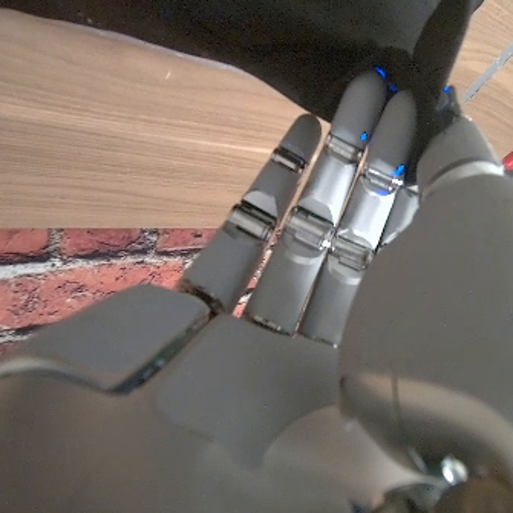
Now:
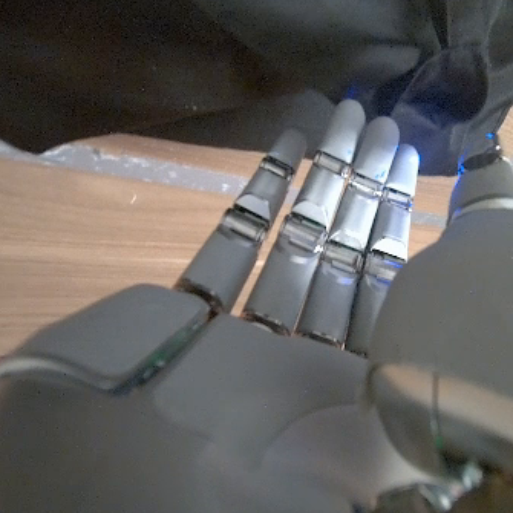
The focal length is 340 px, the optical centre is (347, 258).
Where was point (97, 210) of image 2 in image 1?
[138, 84]
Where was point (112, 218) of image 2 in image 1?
[150, 93]
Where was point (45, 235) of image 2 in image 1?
[96, 106]
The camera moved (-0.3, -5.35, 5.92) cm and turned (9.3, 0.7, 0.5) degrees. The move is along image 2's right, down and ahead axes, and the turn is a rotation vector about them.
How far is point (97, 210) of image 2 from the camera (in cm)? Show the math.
Match in image 1: (138, 84)
Lens distortion: small, but non-square pixels can throw off triangulation
Depth by eye ≈ 23.7 cm
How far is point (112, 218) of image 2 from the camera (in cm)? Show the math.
Match in image 1: (150, 93)
Lens distortion: small, but non-square pixels can throw off triangulation
Depth by eye ≈ 24.7 cm
